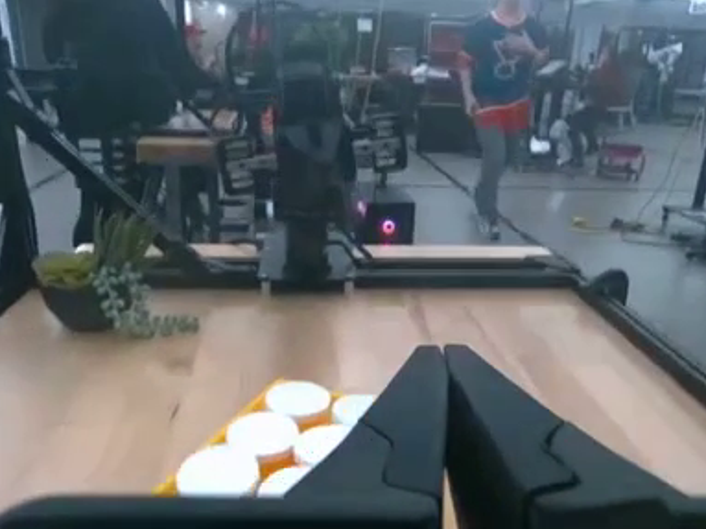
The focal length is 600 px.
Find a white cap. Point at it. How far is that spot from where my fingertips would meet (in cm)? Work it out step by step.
Where the fingertips would meet: at (432, 388), depth ~ 10.9 cm
White cap: at (218, 470), depth ~ 33.2 cm
Forward = object depth - fingertip depth = 33.2 - 10.9 = 22.3 cm
Right of the fingertips ~ -9.7 cm
Down from the fingertips ~ 8.4 cm
Total distance = sqrt(forward**2 + right**2 + down**2) = sqrt(22.3**2 + (-9.7)**2 + 8.4**2) = 25.7 cm
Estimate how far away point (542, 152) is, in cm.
486.1
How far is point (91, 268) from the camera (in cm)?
61.8
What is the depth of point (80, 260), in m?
0.622
